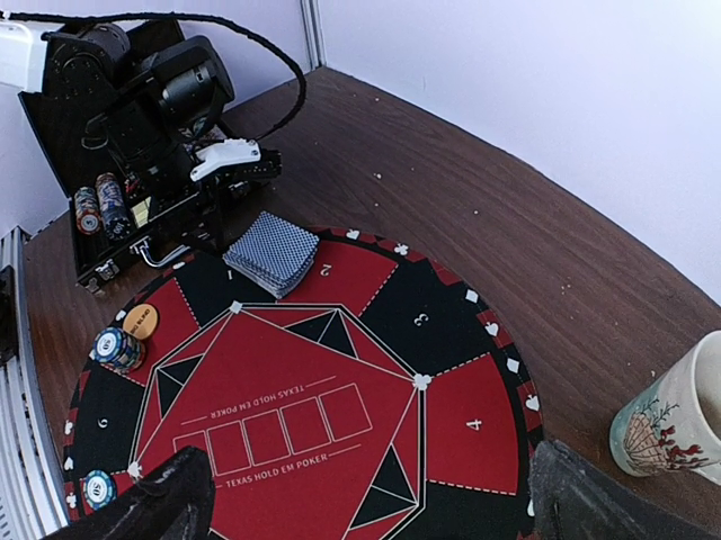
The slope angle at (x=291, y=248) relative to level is 7 degrees.
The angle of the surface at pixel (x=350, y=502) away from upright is 89 degrees.
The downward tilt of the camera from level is 54 degrees.
